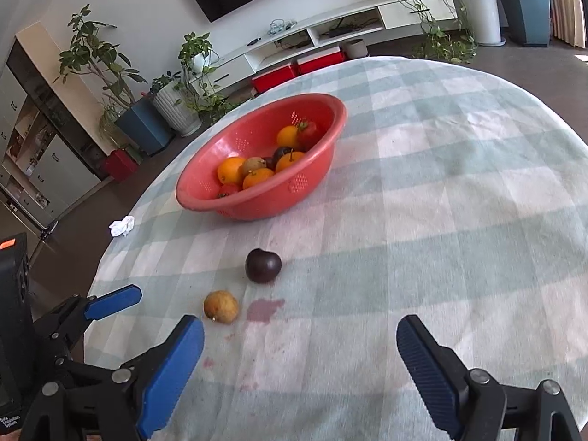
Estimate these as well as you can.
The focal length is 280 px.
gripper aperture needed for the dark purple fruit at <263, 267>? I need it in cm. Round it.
roughly 3 cm
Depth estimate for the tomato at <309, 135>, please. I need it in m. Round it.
roughly 0.29 m
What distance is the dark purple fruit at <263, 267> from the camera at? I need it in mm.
roughly 220 mm
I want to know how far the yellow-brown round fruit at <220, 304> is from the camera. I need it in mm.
roughly 209 mm
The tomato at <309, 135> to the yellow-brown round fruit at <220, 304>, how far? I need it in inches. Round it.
roughly 8 in
